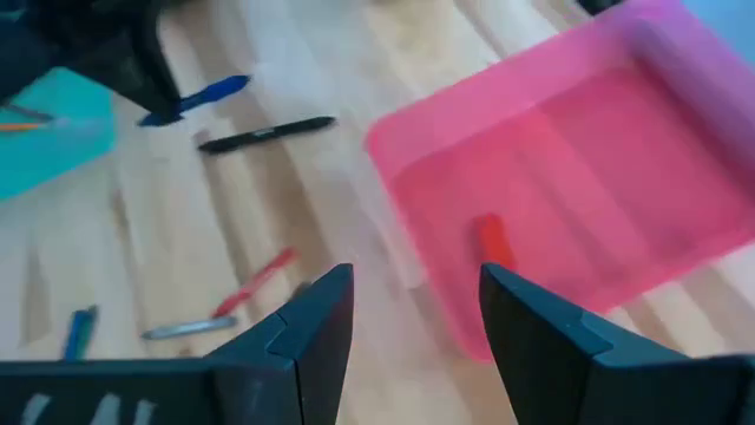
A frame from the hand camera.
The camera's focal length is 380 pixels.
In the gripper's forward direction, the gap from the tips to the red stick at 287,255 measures 21.0 centimeters.
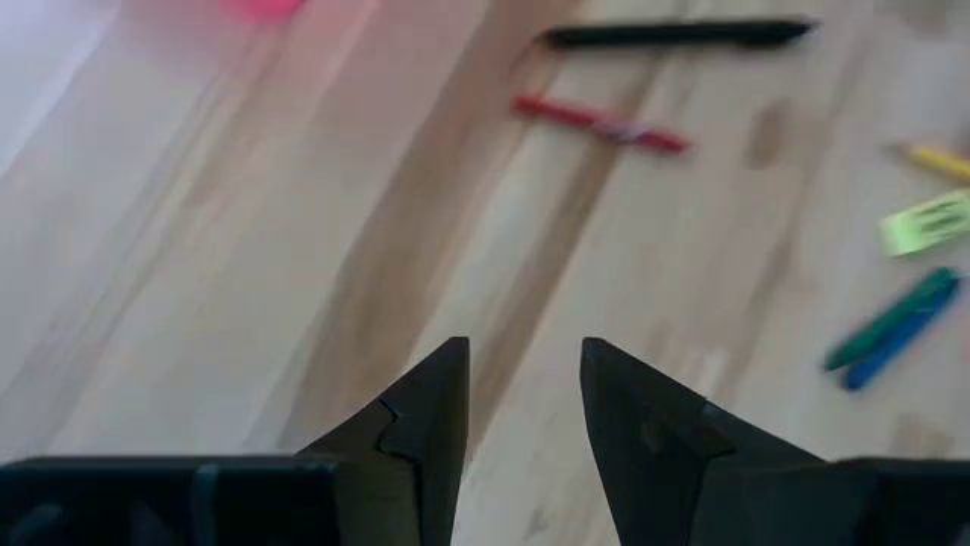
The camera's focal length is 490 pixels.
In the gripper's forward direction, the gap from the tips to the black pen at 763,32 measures 17.4 centimeters.
